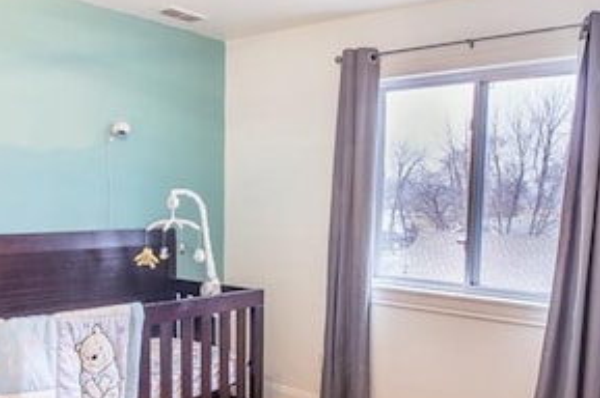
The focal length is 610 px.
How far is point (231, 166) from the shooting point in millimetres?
4096

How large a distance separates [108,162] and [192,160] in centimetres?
62

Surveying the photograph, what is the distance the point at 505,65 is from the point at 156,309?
2.02 meters

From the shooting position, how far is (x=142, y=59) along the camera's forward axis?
3.59 m

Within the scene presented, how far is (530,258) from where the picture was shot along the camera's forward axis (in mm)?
3014

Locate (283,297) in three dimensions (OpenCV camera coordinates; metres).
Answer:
(-0.11, 0.63, 3.83)

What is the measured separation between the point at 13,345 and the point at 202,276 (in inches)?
72.1

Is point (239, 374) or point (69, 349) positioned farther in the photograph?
point (239, 374)

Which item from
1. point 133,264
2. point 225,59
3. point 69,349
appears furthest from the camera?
point 225,59

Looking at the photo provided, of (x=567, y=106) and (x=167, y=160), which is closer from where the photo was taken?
(x=567, y=106)

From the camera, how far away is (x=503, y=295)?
121 inches

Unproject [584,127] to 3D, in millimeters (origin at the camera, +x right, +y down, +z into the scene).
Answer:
(1213, -295, 2713)

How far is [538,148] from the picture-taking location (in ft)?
9.92

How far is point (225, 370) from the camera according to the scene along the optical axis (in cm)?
305

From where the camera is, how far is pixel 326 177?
3633mm

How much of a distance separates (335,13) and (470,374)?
6.80ft

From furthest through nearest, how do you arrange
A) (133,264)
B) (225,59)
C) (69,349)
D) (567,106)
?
(225,59), (133,264), (567,106), (69,349)

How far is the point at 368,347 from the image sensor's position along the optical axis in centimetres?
335

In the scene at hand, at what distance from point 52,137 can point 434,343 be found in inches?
88.9

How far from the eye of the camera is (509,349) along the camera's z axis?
2.98m

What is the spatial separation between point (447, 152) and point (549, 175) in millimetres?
544

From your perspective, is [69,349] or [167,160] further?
[167,160]

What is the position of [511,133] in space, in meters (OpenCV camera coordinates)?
(1.04, -0.31, 3.11)
